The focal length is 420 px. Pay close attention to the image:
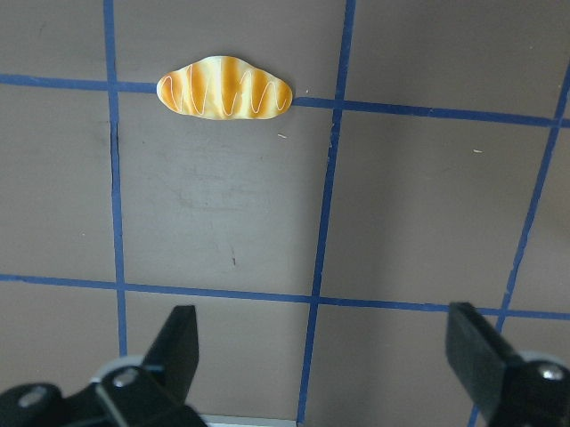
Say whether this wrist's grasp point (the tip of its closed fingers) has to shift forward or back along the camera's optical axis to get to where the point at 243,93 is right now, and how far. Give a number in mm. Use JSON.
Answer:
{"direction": "forward", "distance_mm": 251}

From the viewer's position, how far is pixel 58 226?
0.488 m

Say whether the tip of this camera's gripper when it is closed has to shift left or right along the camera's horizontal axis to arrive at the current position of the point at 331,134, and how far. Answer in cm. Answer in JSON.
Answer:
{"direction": "right", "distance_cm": 3.2}

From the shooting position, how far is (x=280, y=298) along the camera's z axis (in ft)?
1.708

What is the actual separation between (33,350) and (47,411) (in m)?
0.556

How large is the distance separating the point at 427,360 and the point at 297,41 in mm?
430

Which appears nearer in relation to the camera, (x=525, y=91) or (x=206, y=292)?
(x=525, y=91)

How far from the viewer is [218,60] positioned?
40.6 centimetres

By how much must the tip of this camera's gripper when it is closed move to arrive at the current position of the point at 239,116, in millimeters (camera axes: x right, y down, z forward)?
(-65, -136, 265)

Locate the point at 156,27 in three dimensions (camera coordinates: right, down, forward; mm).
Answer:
(-138, -188, 421)

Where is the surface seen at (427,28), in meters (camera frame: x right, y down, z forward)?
(0.138, -0.187, 0.423)

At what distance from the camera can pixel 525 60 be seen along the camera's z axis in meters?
0.433

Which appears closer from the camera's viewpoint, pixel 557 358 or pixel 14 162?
pixel 14 162

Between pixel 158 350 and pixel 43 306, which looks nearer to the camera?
pixel 158 350

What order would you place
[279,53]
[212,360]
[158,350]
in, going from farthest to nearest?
1. [212,360]
2. [279,53]
3. [158,350]

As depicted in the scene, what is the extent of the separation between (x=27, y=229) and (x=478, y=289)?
551 mm

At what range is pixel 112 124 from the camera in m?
0.451

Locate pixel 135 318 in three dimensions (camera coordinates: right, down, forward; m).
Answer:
(-0.199, 0.135, 0.529)

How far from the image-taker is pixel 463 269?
0.510 meters

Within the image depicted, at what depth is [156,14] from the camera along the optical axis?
16.42 inches

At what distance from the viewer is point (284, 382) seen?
561 mm

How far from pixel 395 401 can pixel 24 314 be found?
0.502m

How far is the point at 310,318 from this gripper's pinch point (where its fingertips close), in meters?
0.383

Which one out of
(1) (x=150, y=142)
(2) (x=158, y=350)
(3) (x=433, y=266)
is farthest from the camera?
(3) (x=433, y=266)

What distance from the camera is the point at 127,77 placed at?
436 millimetres

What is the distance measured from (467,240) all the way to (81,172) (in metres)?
0.454

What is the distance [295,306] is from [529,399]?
445 millimetres
